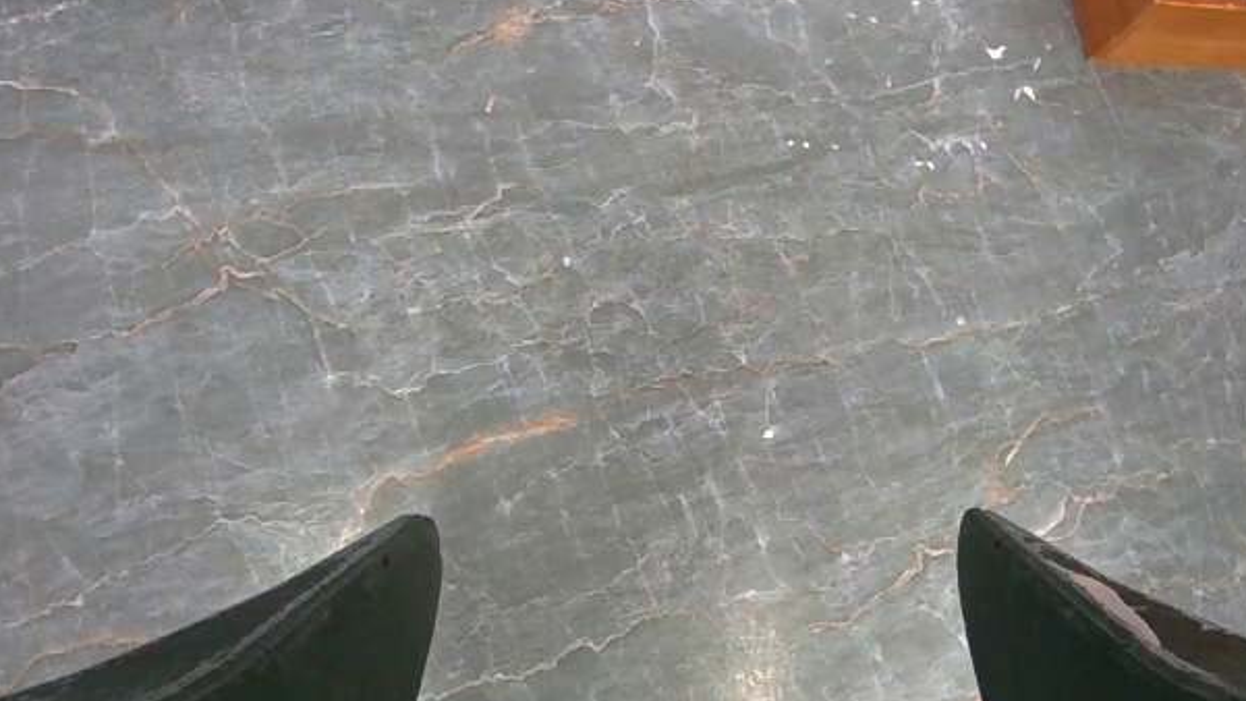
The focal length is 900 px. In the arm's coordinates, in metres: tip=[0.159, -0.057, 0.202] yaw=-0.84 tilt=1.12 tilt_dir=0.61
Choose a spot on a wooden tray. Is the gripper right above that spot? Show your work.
Wooden tray: at (1147, 25)
Where the gripper would land: (571, 586)
Error right in the image ≈ 0.257 m
Error up in the image ≈ 0.260 m
Image right, in the arm's axes = (cos(yaw), sin(yaw)) = (cos(-0.84), sin(-0.84)) = (0.667, -0.745)
Image up, in the arm's axes = (-sin(yaw), cos(yaw)) = (0.745, 0.667)
Move = error right × image right + error up × image up = 0.257 × (0.667, -0.745) + 0.260 × (0.745, 0.667) = (0.365, -0.018) m
New position = tip + move = (0.159, -0.057) + (0.365, -0.018) = (0.524, -0.075) m
Distance to move = √(0.365² + (-0.018)²) = 0.365 m
Lined up (within 0.02 m)? 0.365 ≥ 0.02, so no
